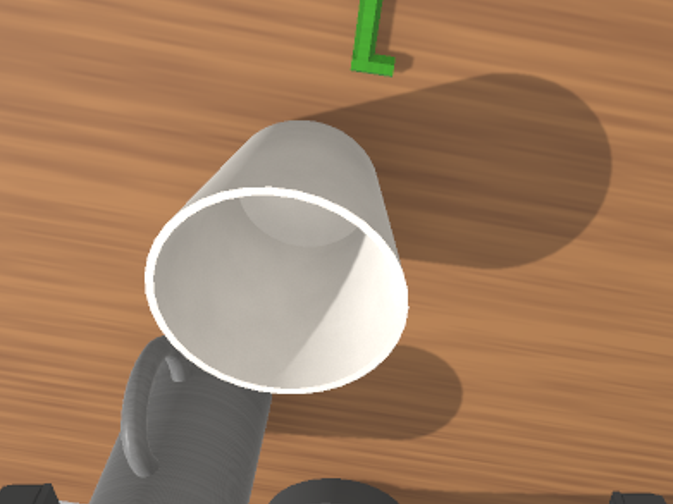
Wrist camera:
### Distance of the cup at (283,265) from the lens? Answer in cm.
Approx. 31.8 cm.

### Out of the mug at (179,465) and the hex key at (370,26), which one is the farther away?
The mug.

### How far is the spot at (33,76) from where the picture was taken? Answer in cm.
Approx. 29.6 cm.

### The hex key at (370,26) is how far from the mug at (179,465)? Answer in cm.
Approx. 19.6 cm.

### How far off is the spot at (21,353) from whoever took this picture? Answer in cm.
Approx. 38.9 cm.

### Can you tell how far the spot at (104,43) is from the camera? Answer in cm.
Approx. 28.5 cm.

